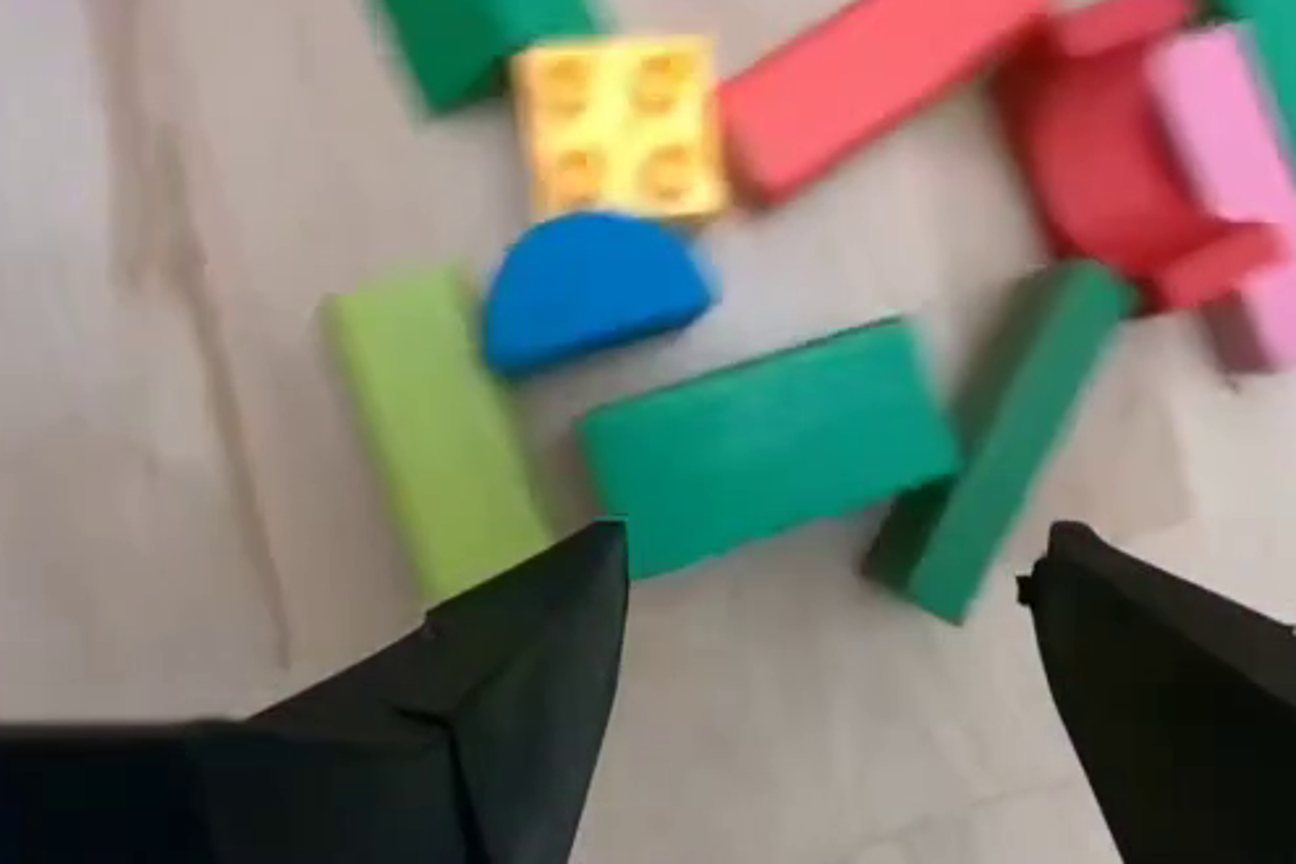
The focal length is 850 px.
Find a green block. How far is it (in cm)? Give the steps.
Location: (763, 449)
Endpoints: (604, 499), (927, 393)
Span in the image = √((927 - 604)² + (499 - 393)²) = 340 px
True span ≈ 5.9 cm
Depth = focal length × true span / span in the image = 850 × 5.9 / 340 = 14.8 cm
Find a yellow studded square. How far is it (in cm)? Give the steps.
Location: (611, 90)
Endpoints: (524, 141), (714, 123)
Span in the image = √((714 - 524)² + (141 - 123)²) = 191 px
True span ≈ 3.4 cm
Depth = focal length × true span / span in the image = 850 × 3.4 / 191 = 15.1 cm
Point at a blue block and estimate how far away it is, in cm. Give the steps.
Location: (600, 284)
Endpoints: (486, 313), (686, 251)
Span in the image = √((686 - 486)² + (313 - 251)²) = 209 px
True span ≈ 3.5 cm
Depth = focal length × true span / span in the image = 850 × 3.5 / 209 = 14.2 cm
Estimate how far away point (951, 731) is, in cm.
17.8
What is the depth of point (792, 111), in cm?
16.1
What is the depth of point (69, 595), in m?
0.145
